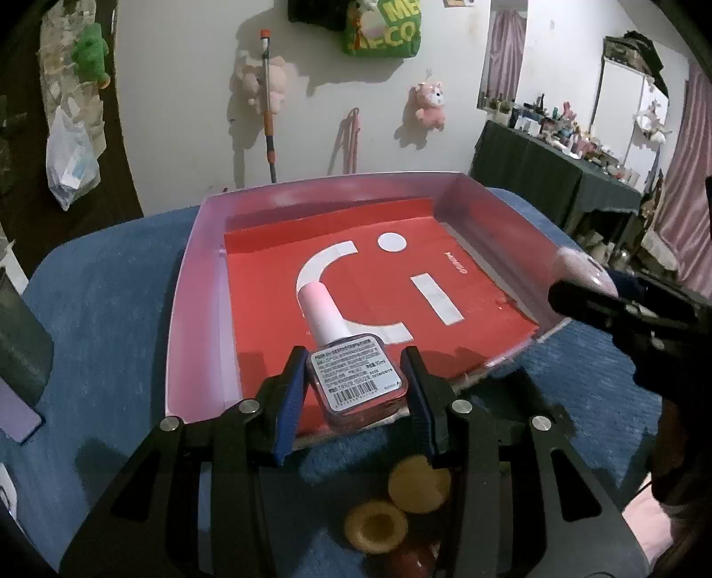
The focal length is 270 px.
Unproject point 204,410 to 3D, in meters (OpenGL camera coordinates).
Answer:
(-0.089, -0.075, -0.134)

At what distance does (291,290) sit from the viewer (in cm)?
24.4

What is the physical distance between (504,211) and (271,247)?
264 mm

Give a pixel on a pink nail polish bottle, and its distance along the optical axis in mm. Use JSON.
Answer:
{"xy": [351, 360], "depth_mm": 107}

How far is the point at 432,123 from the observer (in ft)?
3.579

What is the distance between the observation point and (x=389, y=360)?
0.353 feet

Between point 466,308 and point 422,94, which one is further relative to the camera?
point 422,94

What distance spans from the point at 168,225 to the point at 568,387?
0.508 meters

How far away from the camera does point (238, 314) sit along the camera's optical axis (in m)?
0.219

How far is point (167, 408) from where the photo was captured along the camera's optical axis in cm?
9.7

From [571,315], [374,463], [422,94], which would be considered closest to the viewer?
[571,315]

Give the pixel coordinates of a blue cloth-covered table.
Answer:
[107,285]

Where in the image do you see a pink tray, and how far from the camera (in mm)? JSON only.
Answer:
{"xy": [196, 285], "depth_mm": 177}

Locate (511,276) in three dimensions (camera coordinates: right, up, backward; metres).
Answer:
(0.178, 0.009, -0.275)

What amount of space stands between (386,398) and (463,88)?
152.9 centimetres

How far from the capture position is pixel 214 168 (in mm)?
1051

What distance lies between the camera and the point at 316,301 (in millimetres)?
133

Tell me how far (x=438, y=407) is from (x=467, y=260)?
0.797ft

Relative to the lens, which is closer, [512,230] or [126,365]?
[126,365]

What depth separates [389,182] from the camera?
29.5 centimetres
